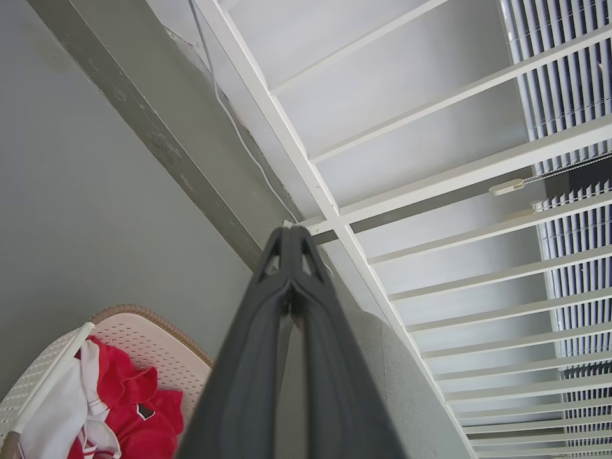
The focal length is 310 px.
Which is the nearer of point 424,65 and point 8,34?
point 8,34

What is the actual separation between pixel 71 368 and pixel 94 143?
1.241 ft

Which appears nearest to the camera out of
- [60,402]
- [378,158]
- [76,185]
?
[60,402]

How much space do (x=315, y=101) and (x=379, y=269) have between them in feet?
2.09

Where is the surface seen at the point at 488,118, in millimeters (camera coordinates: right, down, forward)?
(522, -318, 919)

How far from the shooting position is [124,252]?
0.52m

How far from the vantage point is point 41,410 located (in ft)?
1.03

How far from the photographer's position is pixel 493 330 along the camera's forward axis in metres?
1.19

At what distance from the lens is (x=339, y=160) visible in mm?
1030

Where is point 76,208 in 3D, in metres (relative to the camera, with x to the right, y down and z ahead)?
(-0.366, -0.033, 0.462)

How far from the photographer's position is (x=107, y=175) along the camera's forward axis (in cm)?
52.8

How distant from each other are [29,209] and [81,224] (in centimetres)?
7.4

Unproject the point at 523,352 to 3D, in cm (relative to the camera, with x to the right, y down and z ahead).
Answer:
(80.6, 45.9, 121.8)

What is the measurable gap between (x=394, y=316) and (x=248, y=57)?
2.995ft

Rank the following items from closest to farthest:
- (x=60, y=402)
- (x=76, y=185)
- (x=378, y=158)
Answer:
(x=60, y=402), (x=76, y=185), (x=378, y=158)

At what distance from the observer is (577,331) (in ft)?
3.38

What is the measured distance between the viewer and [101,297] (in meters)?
0.46

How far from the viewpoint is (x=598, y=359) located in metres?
1.07

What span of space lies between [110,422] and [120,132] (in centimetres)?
50.3

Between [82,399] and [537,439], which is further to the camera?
[537,439]

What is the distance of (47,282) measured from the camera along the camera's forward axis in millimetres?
398

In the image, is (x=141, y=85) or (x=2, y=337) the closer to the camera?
(x=2, y=337)

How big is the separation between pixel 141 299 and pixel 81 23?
0.50 m
